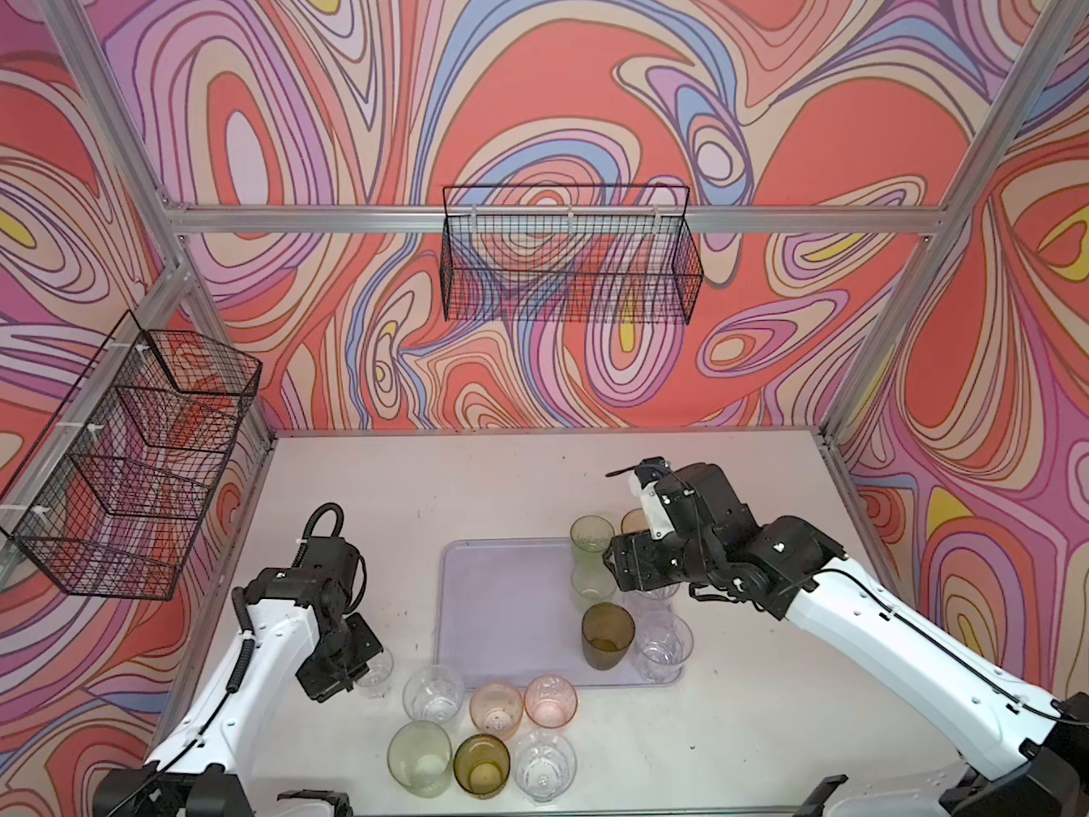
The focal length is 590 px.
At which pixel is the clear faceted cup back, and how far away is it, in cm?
(665, 647), 92.2 cm
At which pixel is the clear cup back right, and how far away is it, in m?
(646, 601), 0.967 m
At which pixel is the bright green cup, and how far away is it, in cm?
(593, 533), 97.9 cm
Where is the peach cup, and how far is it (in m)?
(497, 707), 0.862 m
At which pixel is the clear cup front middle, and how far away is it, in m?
(546, 763), 0.824 m
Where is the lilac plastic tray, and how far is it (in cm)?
(506, 609), 96.3 cm
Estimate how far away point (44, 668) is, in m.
0.697
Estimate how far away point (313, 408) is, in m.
1.213
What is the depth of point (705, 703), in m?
0.886
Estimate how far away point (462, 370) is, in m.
1.153
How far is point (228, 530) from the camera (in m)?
1.130
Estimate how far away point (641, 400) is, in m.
1.217
